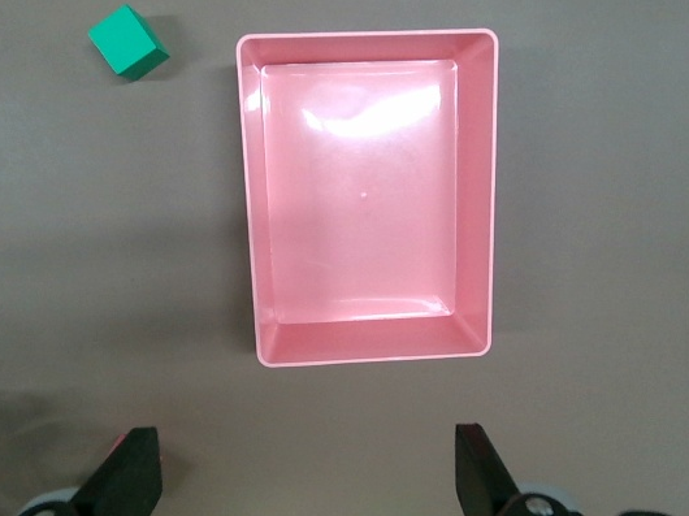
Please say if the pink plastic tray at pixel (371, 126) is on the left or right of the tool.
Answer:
Right.
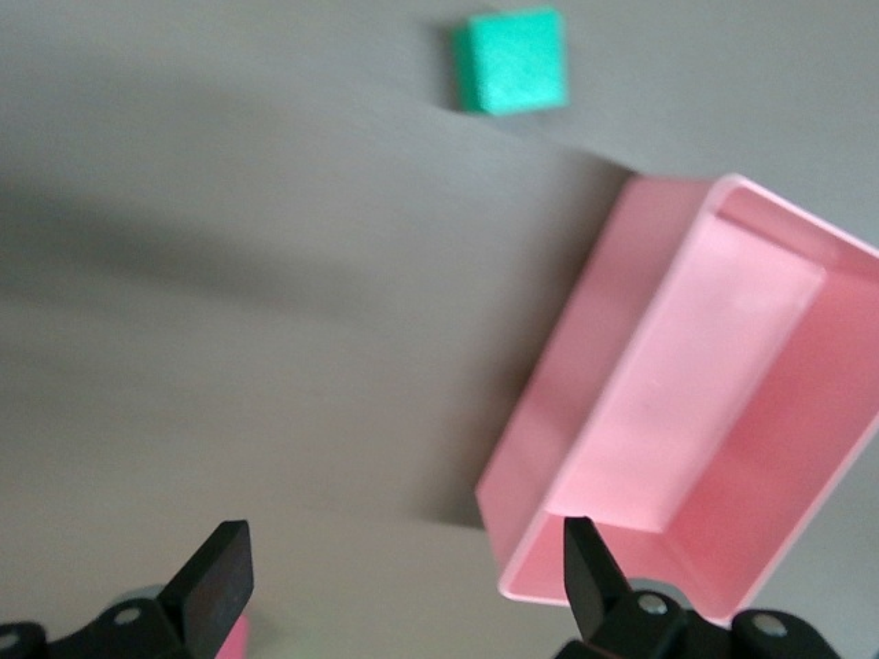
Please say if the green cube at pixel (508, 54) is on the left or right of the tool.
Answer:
Right.
